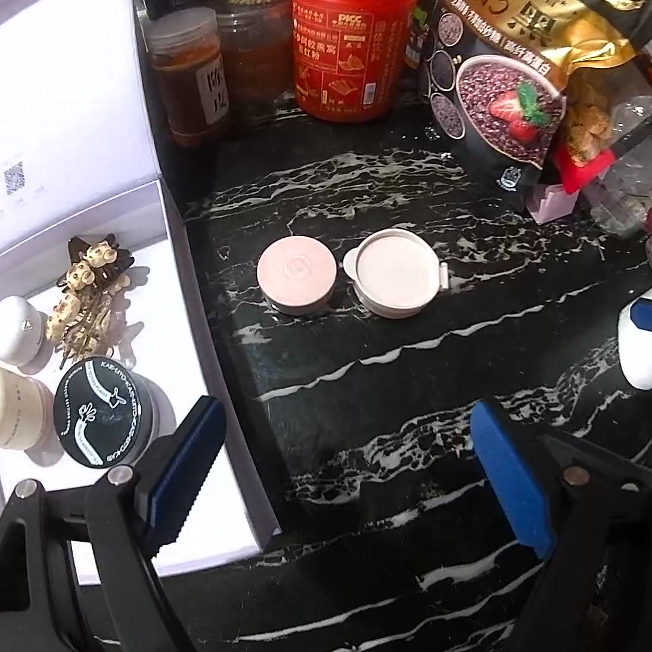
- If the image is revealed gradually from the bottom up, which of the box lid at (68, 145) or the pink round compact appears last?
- the box lid
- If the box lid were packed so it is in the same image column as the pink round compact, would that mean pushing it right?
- yes
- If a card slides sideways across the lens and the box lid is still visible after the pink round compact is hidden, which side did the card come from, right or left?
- right
